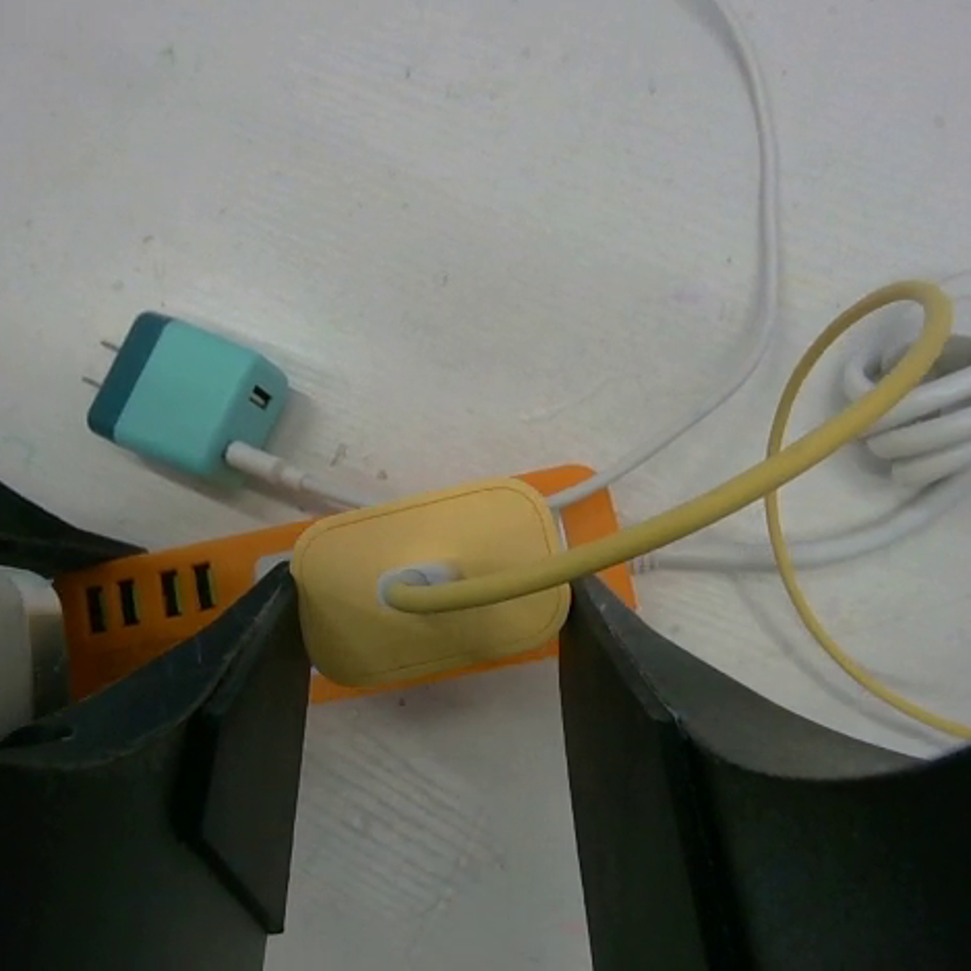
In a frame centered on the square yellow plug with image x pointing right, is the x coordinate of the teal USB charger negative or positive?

negative

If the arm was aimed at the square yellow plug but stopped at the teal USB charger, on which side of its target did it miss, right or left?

left

